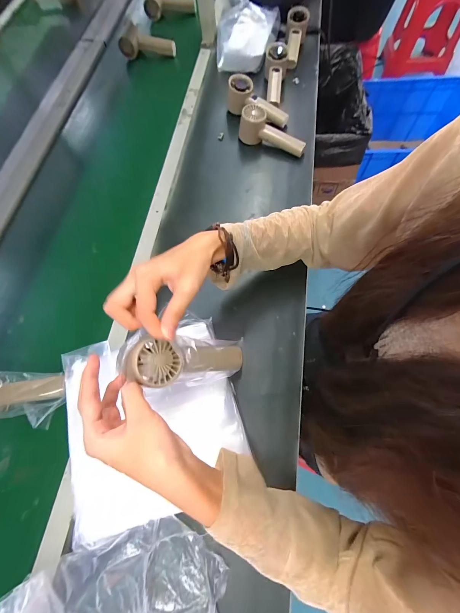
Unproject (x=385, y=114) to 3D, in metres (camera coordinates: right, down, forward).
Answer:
(0.785, -0.970, 1.321)

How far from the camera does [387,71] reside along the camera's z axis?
162.6 cm

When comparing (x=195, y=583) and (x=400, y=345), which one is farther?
(x=195, y=583)

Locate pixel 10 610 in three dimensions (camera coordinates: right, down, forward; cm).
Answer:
(-24.9, 34.5, 29.6)

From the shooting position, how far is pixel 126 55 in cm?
71.9

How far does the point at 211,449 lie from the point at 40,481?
0.864 ft

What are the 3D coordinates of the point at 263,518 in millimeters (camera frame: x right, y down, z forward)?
(32, 200, 247)

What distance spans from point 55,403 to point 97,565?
0.22 meters

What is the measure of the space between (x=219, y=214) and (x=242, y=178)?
10.3 centimetres

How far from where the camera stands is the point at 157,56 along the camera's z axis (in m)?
0.72

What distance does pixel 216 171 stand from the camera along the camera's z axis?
1.843 ft

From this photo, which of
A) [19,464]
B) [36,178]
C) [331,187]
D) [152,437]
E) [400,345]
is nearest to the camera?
[152,437]

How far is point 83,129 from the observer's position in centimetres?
68.7

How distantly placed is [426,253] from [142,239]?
48.2 centimetres

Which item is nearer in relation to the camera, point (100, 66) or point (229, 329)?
point (229, 329)

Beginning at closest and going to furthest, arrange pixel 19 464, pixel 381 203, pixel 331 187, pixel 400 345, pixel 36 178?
1. pixel 400 345
2. pixel 381 203
3. pixel 19 464
4. pixel 36 178
5. pixel 331 187

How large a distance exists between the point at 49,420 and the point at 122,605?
0.26 metres

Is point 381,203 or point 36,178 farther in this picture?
point 36,178

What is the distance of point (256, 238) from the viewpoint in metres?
0.35

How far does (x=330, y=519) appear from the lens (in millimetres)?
289

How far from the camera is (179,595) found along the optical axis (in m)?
0.34

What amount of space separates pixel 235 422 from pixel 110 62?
0.96m

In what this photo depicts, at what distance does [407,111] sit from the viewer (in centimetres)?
131.7
